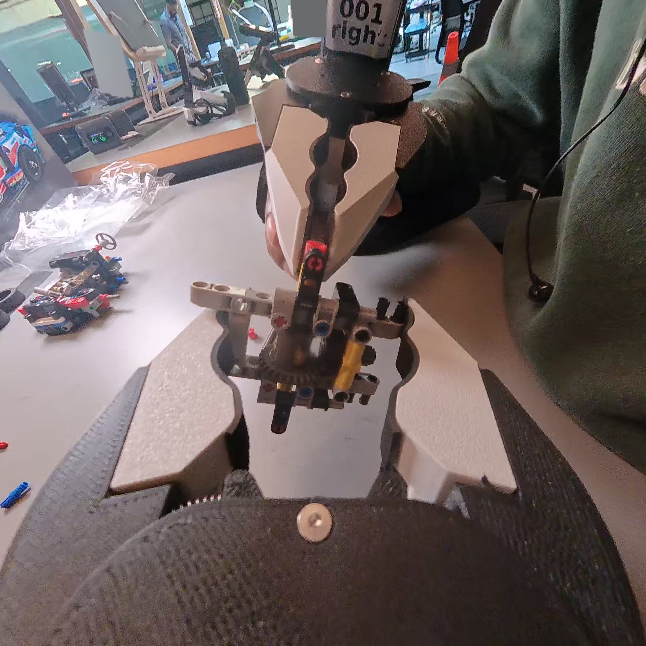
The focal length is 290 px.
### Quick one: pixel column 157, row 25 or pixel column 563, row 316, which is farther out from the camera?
Looks like pixel column 157, row 25.

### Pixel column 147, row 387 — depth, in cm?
It's roughly 8.0 centimeters from the lens.

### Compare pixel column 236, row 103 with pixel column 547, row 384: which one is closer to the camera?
Pretty sure it's pixel column 547, row 384.

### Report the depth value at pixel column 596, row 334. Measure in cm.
Roughly 14.7 centimeters.

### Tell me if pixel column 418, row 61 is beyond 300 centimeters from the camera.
yes

